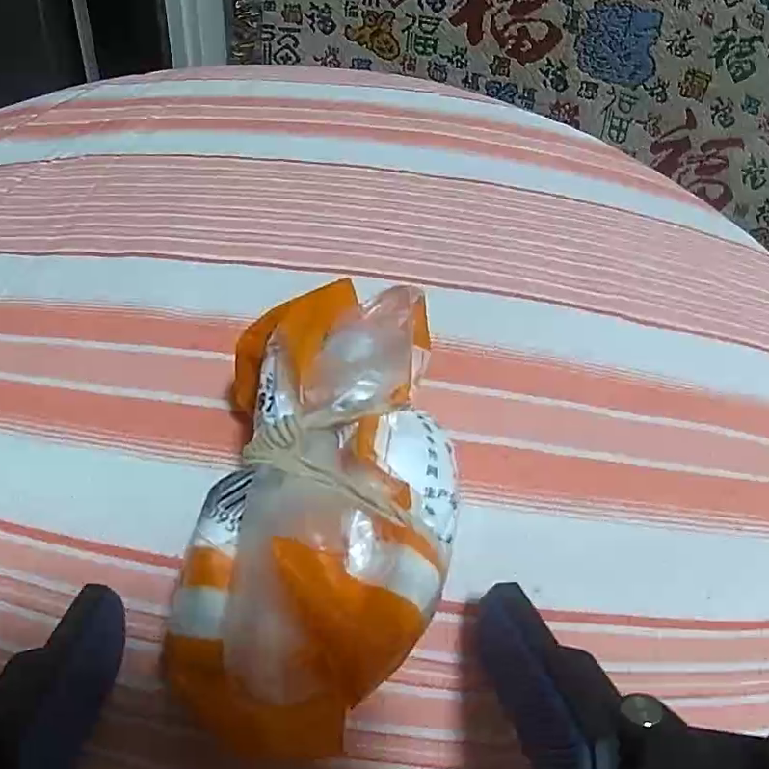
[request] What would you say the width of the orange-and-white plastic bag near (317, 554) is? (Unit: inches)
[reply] 1.7 inches.
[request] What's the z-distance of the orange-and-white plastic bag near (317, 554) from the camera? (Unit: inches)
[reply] 3.5 inches.
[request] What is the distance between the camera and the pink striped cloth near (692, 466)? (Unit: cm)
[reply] 13.9 centimeters.
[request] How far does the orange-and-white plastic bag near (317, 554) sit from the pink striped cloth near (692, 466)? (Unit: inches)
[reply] 4.7 inches.
